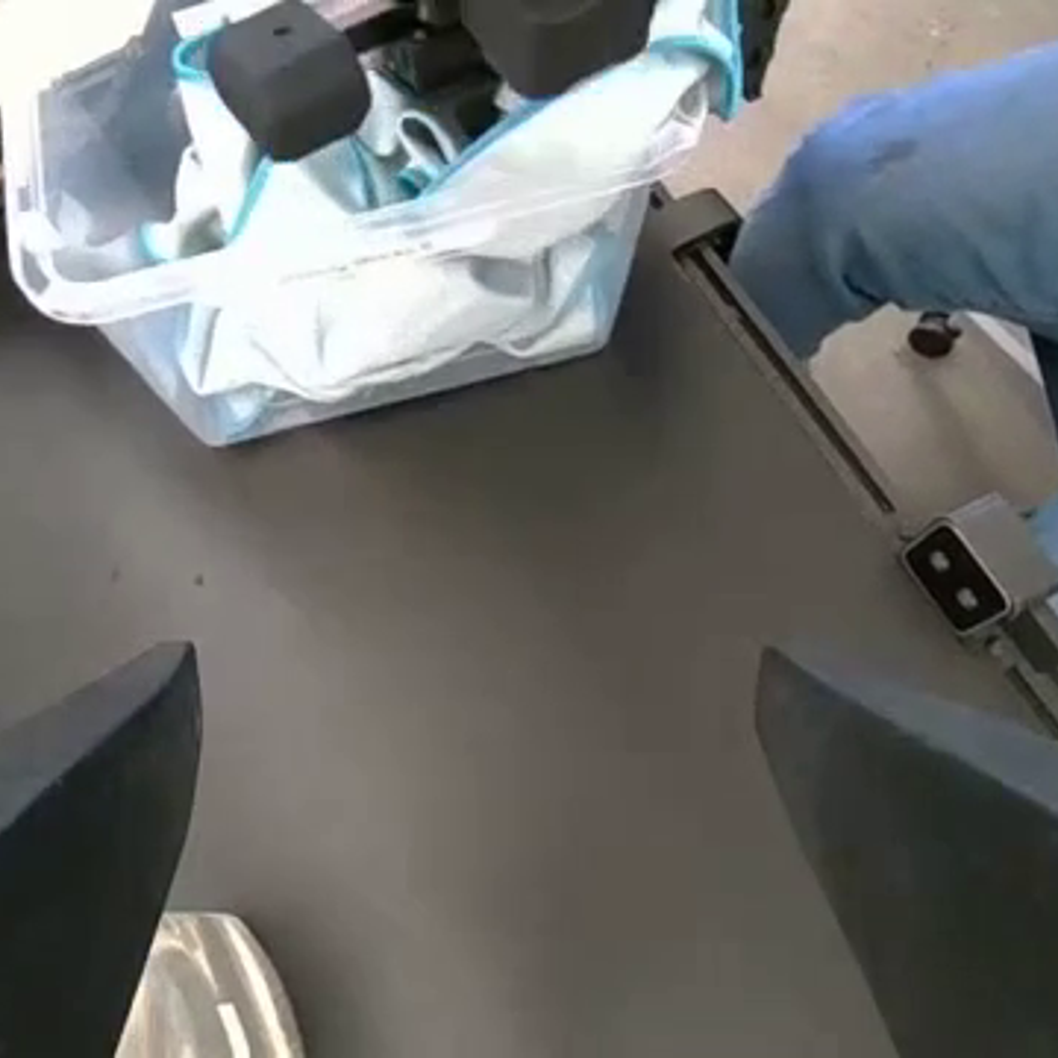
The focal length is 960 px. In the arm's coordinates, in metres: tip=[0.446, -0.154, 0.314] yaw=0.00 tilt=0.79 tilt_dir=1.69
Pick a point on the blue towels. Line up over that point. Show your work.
Blue towels: pixel (330, 239)
Where the gripper would land: (521, 900)
Gap right in the picture ≈ -0.054 m
Gap up in the picture ≈ 0.213 m
Picture right, in the arm's axes = (cos(yaw), sin(yaw)) = (cos(0.00), sin(0.00)) = (1.000, 0.000)
Picture up, in the arm's axes = (-sin(yaw), cos(yaw)) = (0.000, 1.000)
Move = gap right * picture right + gap up * picture up = -0.054 * (1.000, 0.000) + 0.213 * (0.000, 1.000) = (-0.054, 0.213) m
Target = tip + move = (0.446, -0.154) + (-0.054, 0.213) = (0.392, 0.059) m
Distance to move = sqrt((-0.054)^2 + 0.213^2) = 0.220 m
Lined up to begin with (within 0.02 m)? 0.220 >= 0.02, so no
